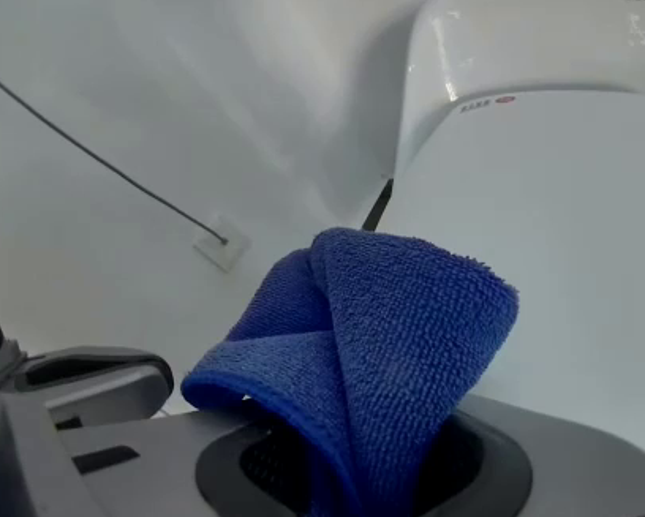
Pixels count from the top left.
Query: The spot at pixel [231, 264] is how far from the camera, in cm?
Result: about 53.4cm
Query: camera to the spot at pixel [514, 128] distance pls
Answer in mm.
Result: about 165mm
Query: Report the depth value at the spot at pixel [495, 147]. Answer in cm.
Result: about 17.2cm
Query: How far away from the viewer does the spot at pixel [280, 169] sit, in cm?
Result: about 60.1cm
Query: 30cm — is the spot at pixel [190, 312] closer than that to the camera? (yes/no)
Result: no
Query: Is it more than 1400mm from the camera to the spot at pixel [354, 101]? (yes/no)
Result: no
